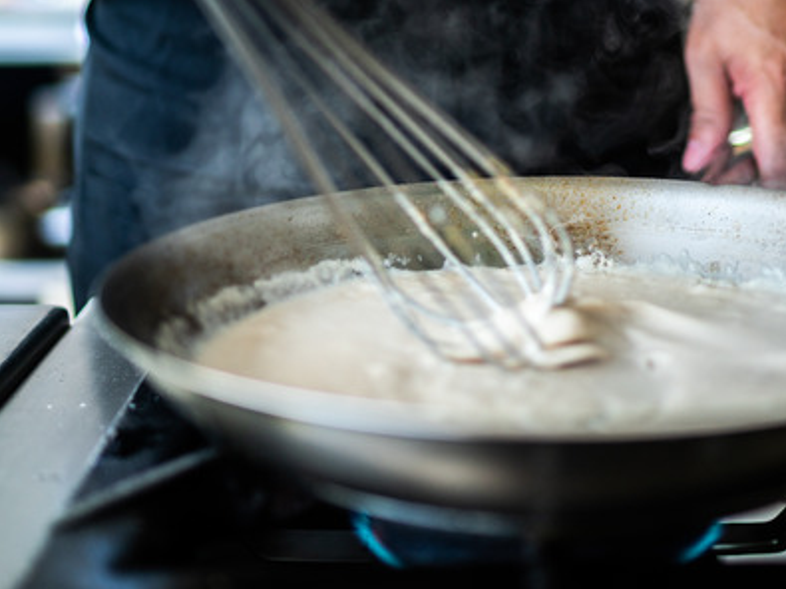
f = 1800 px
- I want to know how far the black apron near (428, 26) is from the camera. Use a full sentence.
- The black apron near (428, 26) appears at a camera distance of 78.8 centimeters.
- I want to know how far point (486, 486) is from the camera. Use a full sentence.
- Point (486, 486) appears at a camera distance of 46.5 centimeters.
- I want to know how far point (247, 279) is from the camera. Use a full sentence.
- Point (247, 279) appears at a camera distance of 65.4 centimeters.
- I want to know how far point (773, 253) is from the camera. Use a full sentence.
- Point (773, 253) appears at a camera distance of 68.9 centimeters.
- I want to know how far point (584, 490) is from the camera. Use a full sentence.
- Point (584, 490) appears at a camera distance of 46.5 centimeters.
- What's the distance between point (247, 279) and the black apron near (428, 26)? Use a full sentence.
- Going straight from point (247, 279) to the black apron near (428, 26) covers 18.1 centimeters.
